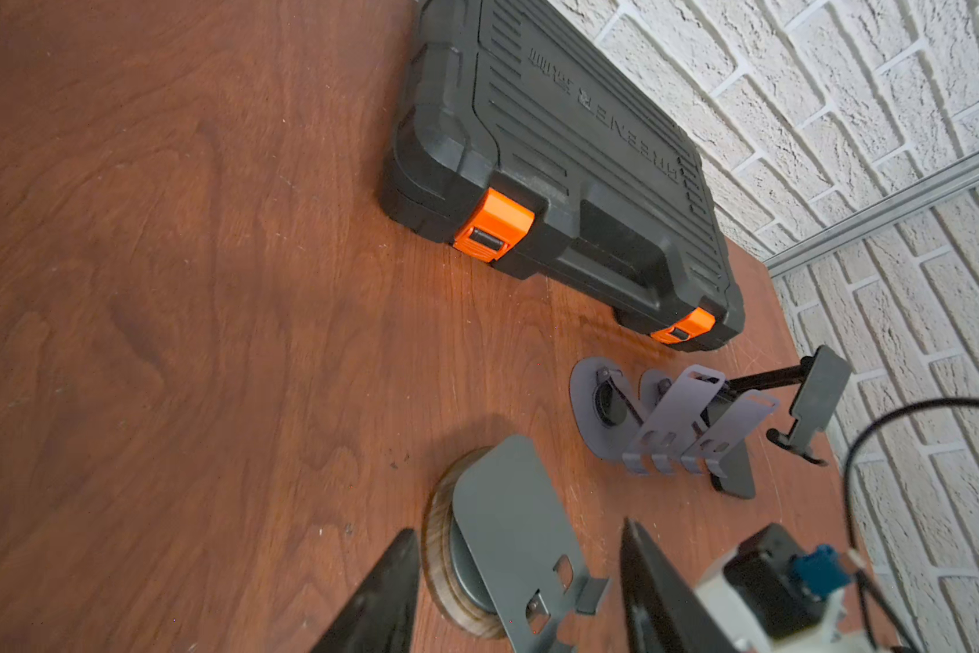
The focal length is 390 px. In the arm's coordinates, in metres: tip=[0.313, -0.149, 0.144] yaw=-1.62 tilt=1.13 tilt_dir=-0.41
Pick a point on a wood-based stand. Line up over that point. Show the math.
Wood-based stand: at (501, 530)
Going straight down, the gripper lands at: (355, 553)
Offset right in the picture ≈ 0.066 m
Offset up in the picture ≈ 0.011 m
Picture right, in the arm's axes = (cos(yaw), sin(yaw)) = (cos(-1.62), sin(-1.62)) = (-0.049, -0.999)
Picture up, in the arm's axes = (-sin(yaw), cos(yaw)) = (0.999, -0.049)
Move = offset right * picture right + offset up * picture up = 0.066 * (-0.049, -0.999) + 0.011 * (0.999, -0.049) = (0.008, -0.066) m
Goal = tip + move = (0.313, -0.149) + (0.008, -0.066) = (0.321, -0.215) m
Distance to move = sqrt(0.008^2 + (-0.066)^2) = 0.066 m
Already lined up (within 0.02 m)? 0.066 >= 0.02, so no
